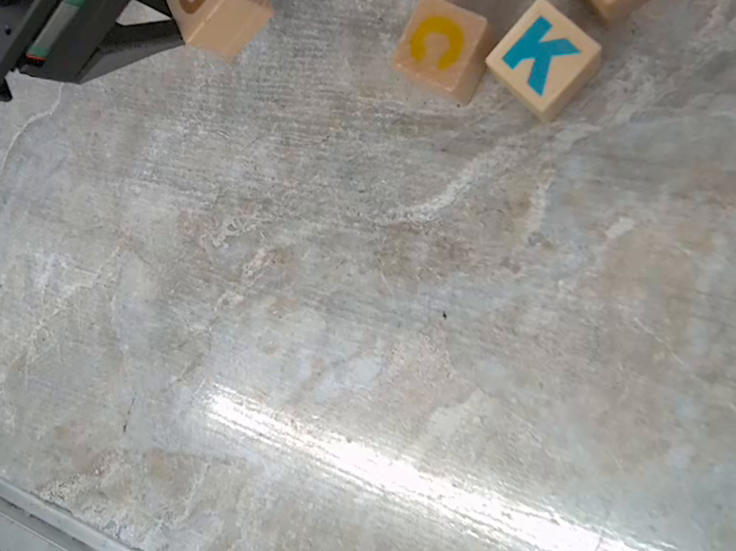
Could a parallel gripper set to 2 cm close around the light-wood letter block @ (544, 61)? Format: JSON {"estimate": false}
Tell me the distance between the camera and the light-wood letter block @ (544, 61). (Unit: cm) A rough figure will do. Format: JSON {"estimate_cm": 24}
